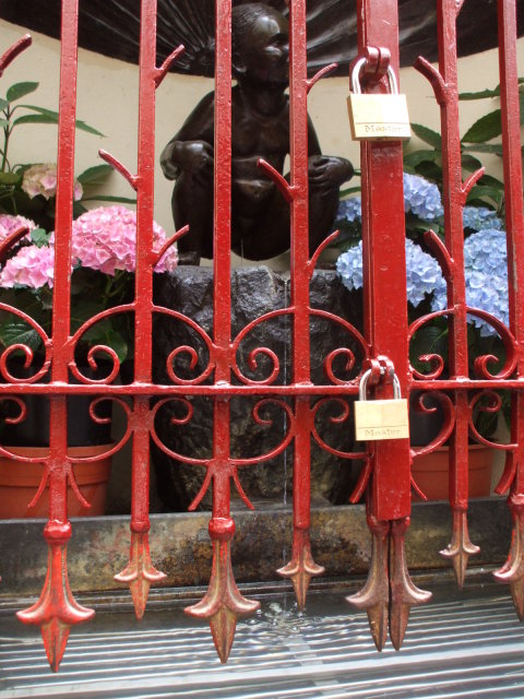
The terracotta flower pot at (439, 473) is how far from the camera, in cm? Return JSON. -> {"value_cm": 169.2}
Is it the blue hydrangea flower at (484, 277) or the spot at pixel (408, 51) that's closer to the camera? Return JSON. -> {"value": "blue hydrangea flower at (484, 277)"}
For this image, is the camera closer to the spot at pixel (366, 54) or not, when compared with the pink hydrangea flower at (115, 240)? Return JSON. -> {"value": true}
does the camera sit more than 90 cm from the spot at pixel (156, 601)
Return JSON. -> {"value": true}
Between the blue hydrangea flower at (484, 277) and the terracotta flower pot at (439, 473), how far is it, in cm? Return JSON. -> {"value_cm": 33.6}
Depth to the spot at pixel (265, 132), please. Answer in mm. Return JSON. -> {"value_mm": 1760}
